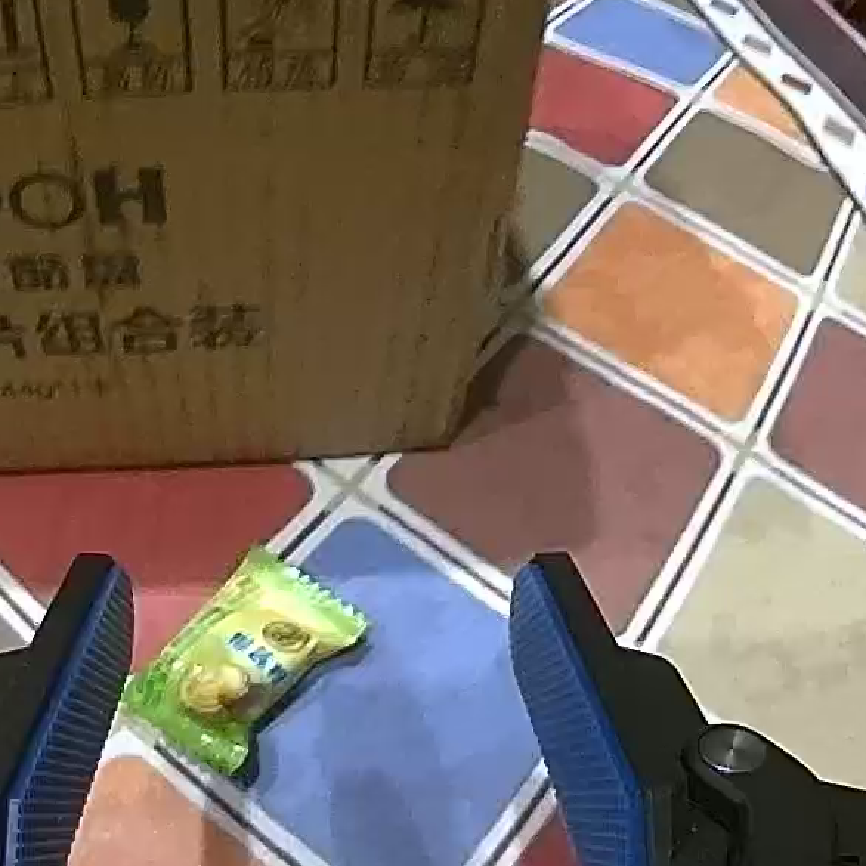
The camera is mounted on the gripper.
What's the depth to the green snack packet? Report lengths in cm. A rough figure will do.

approx. 18cm

